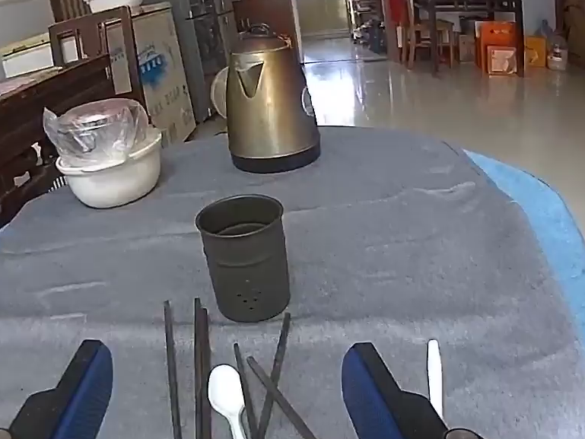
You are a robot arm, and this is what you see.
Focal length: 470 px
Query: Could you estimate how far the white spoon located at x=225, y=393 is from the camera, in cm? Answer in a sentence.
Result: In this image, the depth of the white spoon located at x=225, y=393 is roughly 36.2 cm.
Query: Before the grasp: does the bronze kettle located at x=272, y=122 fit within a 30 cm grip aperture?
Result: yes
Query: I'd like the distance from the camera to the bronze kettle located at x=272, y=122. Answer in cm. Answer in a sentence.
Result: The depth of the bronze kettle located at x=272, y=122 is 72.0 cm.
